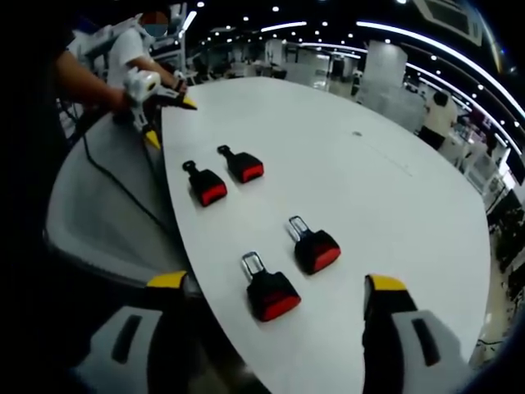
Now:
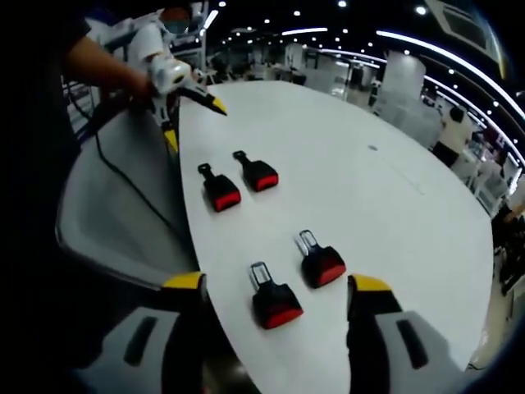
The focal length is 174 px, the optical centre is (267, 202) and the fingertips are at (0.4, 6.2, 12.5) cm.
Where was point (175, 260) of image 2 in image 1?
[166, 256]
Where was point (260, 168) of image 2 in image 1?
[244, 160]
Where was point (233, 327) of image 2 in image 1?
[230, 322]
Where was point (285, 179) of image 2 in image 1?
[269, 168]
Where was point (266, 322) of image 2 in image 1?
[262, 314]
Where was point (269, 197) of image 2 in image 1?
[255, 187]
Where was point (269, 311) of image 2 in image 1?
[265, 302]
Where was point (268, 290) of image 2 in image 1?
[262, 280]
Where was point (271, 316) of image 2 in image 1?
[267, 307]
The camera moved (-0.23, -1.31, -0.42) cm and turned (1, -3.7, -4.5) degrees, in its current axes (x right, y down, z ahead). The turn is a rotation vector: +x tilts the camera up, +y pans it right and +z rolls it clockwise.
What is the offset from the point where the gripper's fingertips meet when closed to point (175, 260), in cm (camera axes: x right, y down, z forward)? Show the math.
Match in image 1: (166, 256)
Lens distortion: significant, but it mostly cancels in the depth
Without the rotation = (166, 256) rotated by (-1, 3.7, 4.5) degrees = (176, 250)
Shift in y = 250 − 260 = -10 px
Pixels from centre = 250 − 202 = 48 px
Depth = (focal length × move down − pixels from centre × move ahead) ÷ shift = (174 × (-1.31) − 48 × (-0.42)) ÷ (-10) = (-227.94 − (-20.16)) ÷ (-10) = -207.78 ÷ (-10) = 20.8 cm
Right of the camera ≈ -12.8 cm
Down from the camera ≈ 8.1 cm
From the fingertips = (right, down, depth) − fingertips = (-12.8, 8.1, 20.8) − (0.4, 6.2, 12.5) = (-13.2, 1.9, 8.3) cm
Between the fingers? no
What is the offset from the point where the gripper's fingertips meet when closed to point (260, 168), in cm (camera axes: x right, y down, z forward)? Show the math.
Match in image 1: (244, 160)
Lens distortion: small
Without the rotation = (244, 160) rotated by (-1, 3.7, 4.5) degrees = (259, 162)
Shift in y = 162 − 168 = -6 px, too small to triangulate
Estimated depth ≈ 33.3 cm
Right of the camera = (x − centre x) × depth ÷ focal length = (260 − 267) × 33.3 ÷ 174 = -1.3 cm
Down from the camera = (y − centre y) × depth ÷ focal length = (168 − 202) × 33.3 ÷ 174 = -6.5 cm
From the fingertips = (right, down, depth) − fingertips = (-1.3, -6.5, 33.3) − (0.4, 6.2, 12.5) = (-1.7, -12.7, 20.8) cm
Between the fingers? no
